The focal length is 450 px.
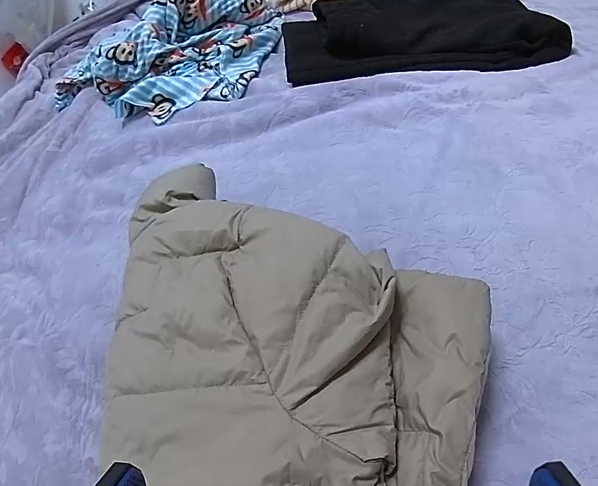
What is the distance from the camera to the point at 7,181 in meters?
0.69

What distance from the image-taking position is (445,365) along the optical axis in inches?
10.41

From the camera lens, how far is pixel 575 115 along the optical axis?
0.46 meters

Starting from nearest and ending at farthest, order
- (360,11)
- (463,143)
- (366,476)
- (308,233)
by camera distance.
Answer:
(366,476), (308,233), (463,143), (360,11)

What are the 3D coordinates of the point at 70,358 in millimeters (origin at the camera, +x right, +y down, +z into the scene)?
(-223, 100, 390)

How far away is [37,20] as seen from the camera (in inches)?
65.64

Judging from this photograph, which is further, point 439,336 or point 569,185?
point 569,185

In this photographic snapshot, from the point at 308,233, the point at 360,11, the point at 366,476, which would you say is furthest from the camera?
the point at 360,11

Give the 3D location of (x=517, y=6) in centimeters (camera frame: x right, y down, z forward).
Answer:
(34.6, -42.0, 63.0)

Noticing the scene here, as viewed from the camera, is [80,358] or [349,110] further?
[349,110]

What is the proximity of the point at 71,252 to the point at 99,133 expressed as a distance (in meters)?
0.26

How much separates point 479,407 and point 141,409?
23.0 cm

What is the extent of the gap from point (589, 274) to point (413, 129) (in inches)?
9.95

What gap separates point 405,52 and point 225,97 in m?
0.26

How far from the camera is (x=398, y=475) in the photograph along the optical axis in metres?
0.24

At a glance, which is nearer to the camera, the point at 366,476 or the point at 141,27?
the point at 366,476

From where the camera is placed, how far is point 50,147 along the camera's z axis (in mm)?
725

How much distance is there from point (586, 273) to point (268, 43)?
63.5cm

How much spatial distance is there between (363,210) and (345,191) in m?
0.04

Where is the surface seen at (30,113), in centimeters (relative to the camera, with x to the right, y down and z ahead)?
(-58.7, -31.4, 85.4)

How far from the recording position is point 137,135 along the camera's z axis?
0.61 metres

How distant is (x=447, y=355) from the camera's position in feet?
0.88

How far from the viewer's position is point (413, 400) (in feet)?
0.86
